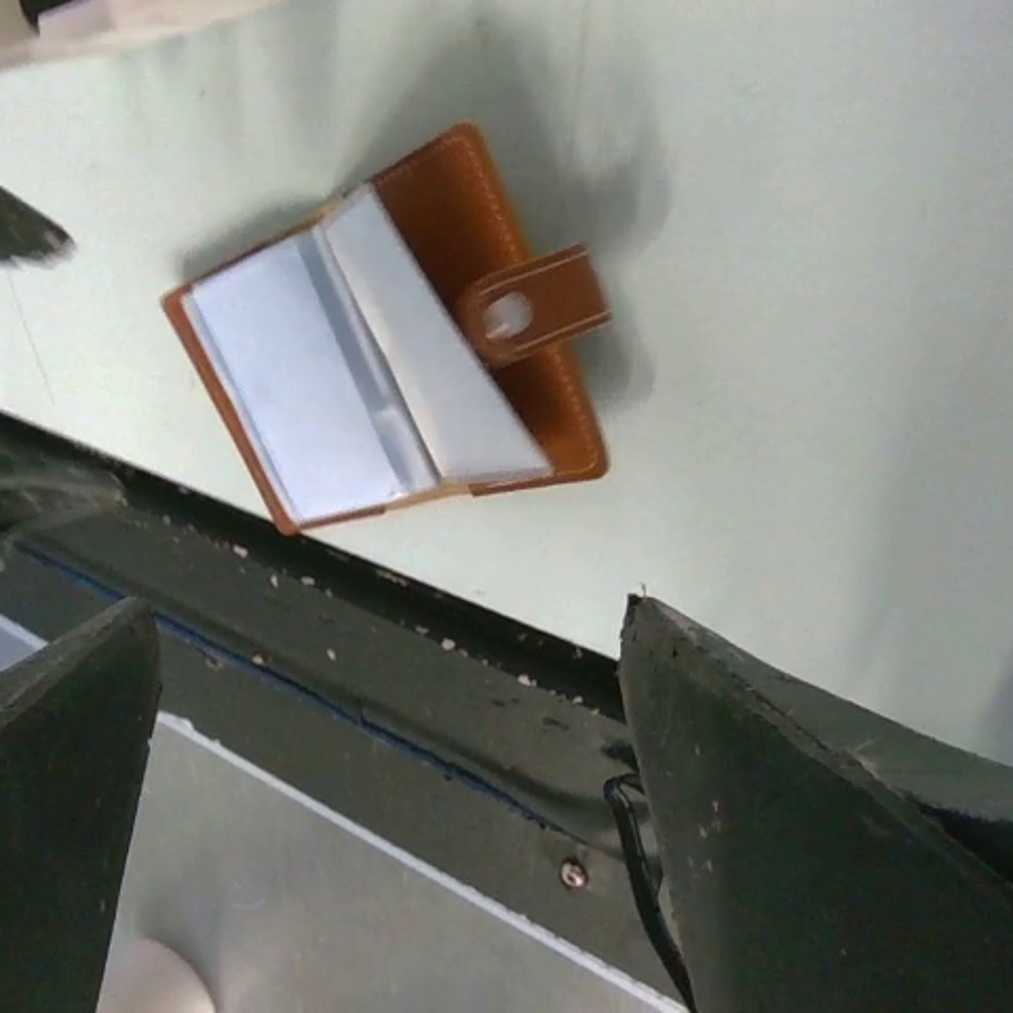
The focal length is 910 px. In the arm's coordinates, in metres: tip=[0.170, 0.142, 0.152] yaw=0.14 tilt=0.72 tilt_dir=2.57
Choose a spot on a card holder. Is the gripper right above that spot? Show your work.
Card holder: pixel (524, 300)
Spot straight below the gripper: (671, 392)
Offset right in the picture ≈ -0.027 m
Offset up in the picture ≈ 0.030 m
Picture right, in the arm's axes = (cos(yaw), sin(yaw)) = (cos(0.14), sin(0.14)) = (0.990, 0.140)
Picture up, in the arm's axes = (-sin(yaw), cos(yaw)) = (-0.140, 0.990)
Move = offset right × picture right + offset up × picture up = -0.027 × (0.990, 0.140) + 0.030 × (-0.140, 0.990) = (-0.031, 0.026) m
Goal = tip + move = (0.170, 0.142) + (-0.031, 0.026) = (0.139, 0.168) m
Length of the move = √((-0.031)² + 0.026²) = 0.040 m
Lined up (within 0.02 m)? 0.040 ≥ 0.02, so no
